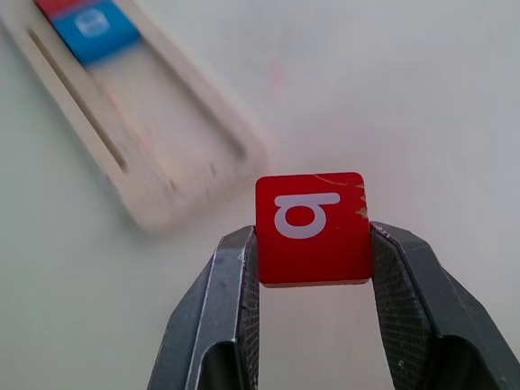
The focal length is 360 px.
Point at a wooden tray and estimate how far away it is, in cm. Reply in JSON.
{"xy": [168, 140], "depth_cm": 15.9}
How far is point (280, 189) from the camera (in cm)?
10.3
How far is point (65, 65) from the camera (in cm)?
17.7
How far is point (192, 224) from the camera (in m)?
0.14
